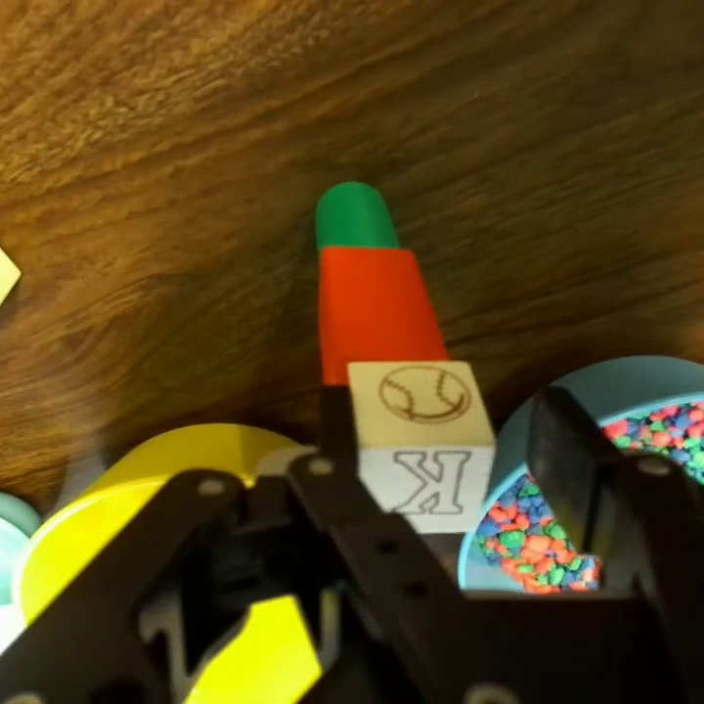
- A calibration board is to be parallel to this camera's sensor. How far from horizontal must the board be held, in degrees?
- 36 degrees.
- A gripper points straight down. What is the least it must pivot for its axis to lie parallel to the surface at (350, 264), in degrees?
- 1 degree.
